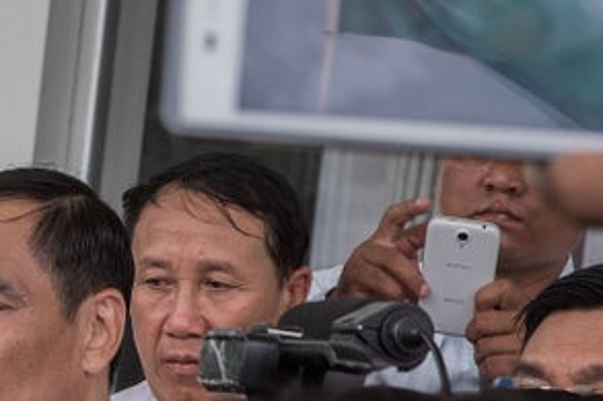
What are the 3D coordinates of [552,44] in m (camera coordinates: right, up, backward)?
(0.11, 0.07, -0.97)

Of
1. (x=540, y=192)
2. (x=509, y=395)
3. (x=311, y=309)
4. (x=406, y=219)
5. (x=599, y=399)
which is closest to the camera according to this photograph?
(x=540, y=192)

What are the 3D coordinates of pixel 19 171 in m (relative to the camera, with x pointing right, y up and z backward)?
(-0.54, 0.06, -4.07)

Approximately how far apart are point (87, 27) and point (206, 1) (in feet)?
16.4

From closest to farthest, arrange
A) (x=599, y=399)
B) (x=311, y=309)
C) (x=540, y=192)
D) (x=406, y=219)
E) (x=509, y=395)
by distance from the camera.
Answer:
1. (x=540, y=192)
2. (x=509, y=395)
3. (x=311, y=309)
4. (x=599, y=399)
5. (x=406, y=219)

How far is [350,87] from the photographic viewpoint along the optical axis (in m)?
0.94

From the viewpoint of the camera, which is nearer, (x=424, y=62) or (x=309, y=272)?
(x=424, y=62)

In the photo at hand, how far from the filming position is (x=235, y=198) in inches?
163

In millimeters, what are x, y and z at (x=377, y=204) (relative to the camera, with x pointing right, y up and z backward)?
(193, -11, -5466)

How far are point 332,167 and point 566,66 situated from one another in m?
4.54

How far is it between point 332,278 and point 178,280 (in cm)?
50

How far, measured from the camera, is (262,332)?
1.95 meters

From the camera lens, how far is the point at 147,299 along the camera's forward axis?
157 inches

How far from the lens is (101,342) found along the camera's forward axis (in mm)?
3833

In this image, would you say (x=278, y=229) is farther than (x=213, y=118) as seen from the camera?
Yes

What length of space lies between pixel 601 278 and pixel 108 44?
8.94ft

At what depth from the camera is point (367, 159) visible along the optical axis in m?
5.47

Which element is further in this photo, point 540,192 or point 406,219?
point 406,219

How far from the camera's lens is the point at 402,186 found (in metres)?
5.46

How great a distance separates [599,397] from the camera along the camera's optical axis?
2539mm

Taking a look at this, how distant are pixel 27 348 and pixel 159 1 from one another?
241 cm

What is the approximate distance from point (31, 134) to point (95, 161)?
9.4 inches

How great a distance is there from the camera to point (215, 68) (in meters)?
0.95
